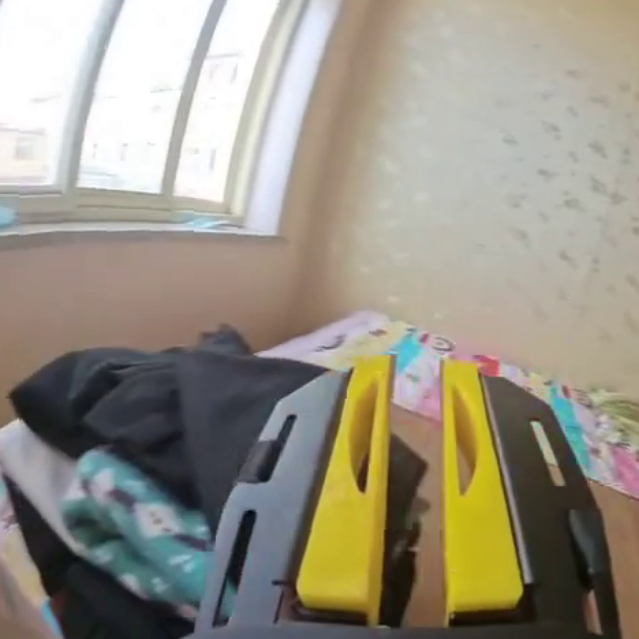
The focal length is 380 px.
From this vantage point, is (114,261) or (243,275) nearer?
(114,261)

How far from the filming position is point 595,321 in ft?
4.734

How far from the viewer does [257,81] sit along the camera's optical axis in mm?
1722

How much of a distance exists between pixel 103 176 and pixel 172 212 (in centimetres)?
36.4

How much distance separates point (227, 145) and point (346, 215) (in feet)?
2.356

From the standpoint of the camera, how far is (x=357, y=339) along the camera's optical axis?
66.89 inches

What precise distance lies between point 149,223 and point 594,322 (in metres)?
1.997

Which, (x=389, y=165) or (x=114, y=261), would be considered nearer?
(x=114, y=261)

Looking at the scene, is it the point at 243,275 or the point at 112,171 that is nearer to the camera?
the point at 112,171

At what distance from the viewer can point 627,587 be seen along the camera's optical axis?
0.474m

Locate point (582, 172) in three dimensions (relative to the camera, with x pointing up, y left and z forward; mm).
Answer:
(714, -1137, 1403)

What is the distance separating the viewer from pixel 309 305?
7.526 ft

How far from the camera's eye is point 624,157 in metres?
1.285

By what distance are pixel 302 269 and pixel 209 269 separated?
69.1 cm

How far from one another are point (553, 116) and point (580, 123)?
132mm

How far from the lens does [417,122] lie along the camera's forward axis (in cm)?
178.8

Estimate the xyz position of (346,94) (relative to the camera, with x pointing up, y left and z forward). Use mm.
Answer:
(1241, -87, 1959)

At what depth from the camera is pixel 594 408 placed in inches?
51.39

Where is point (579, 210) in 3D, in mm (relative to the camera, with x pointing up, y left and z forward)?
(533, -1137, 1435)

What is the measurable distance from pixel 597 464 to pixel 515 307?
88.9 centimetres

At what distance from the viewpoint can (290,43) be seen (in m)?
1.677
